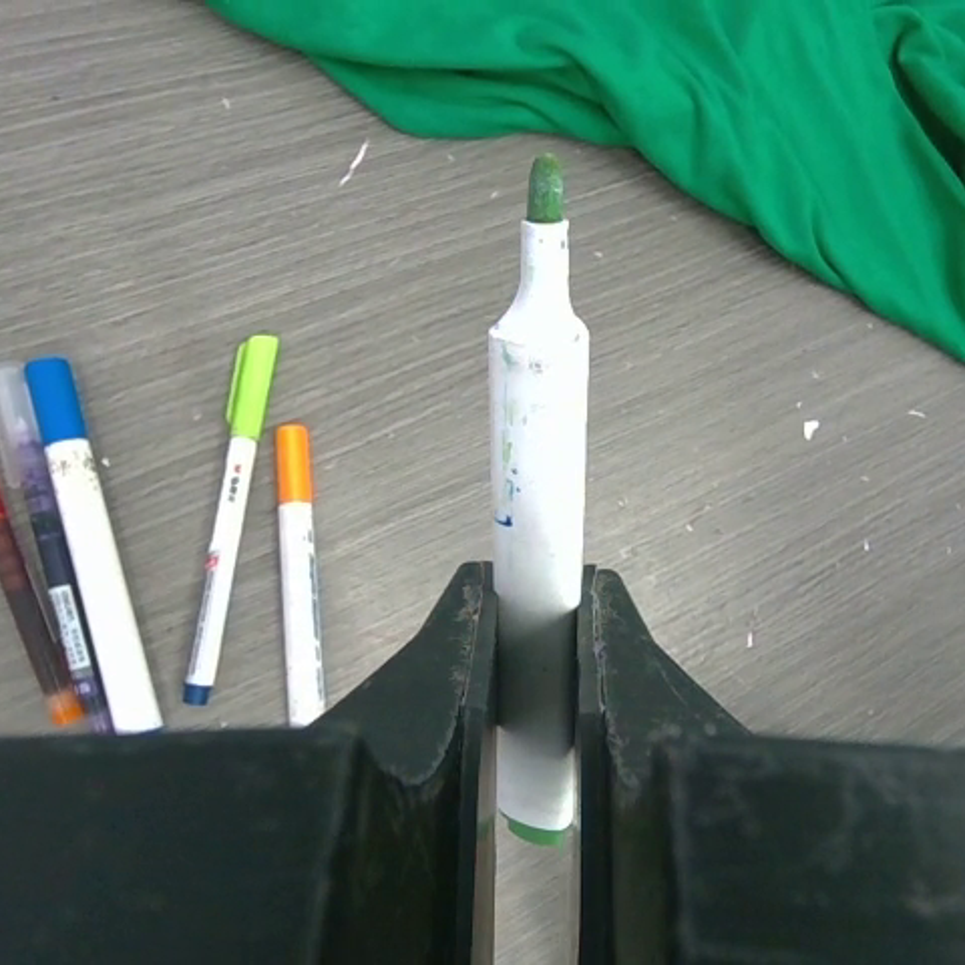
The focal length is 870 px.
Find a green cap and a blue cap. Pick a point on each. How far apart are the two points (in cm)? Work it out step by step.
Green cap: pixel (256, 356), depth: about 33.3 cm
Blue cap: pixel (49, 372), depth: about 30.6 cm
Difference across the image: about 6.6 cm
Depth difference = 33.3 - 30.6 = 2.7 cm
Distance = sqrt(difference across the image^2 + depth difference^2) = sqrt(6.6^2 + 2.7^2) = 7.1 cm
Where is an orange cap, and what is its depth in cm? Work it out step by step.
Position in the image: (290, 433)
Edges: (292, 424), (295, 501)
Apparent size = sqrt((295 - 292)^2 + (501 - 424)^2) = 77 px
True size: about 2.9 cm
Distance = focal length * true size / apparent size = 870 * 2.9 / 77 = 32.8 cm
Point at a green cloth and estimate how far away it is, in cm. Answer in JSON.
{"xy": [865, 121], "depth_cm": 43.6}
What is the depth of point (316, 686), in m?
0.328
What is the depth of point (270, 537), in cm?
33.5
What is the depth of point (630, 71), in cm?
36.0
